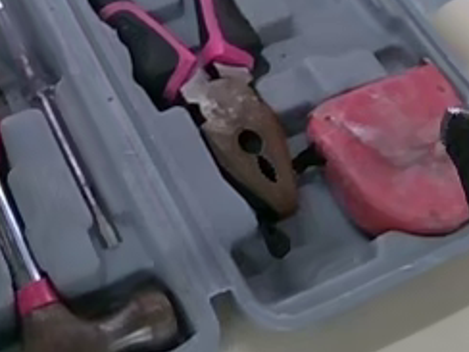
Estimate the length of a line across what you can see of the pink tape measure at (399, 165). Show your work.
Real size ~ 5.8 cm
Endpoints: (371, 82), (424, 236)
Size in the image = sqrt((424 - 371)**2 + (236 - 82)**2) = 163 px
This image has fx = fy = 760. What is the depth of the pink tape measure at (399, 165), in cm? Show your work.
Depth = focal length * real size / size in the image = 760 * 5.8 / 163 = 27.0 cm
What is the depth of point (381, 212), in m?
0.24
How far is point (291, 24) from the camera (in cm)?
29.5
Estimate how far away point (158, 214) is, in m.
0.24
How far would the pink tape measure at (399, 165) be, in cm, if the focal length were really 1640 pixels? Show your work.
Depth = focal length * real size / size in the image = 1640 * 5.8 / 163 = 58.4 cm
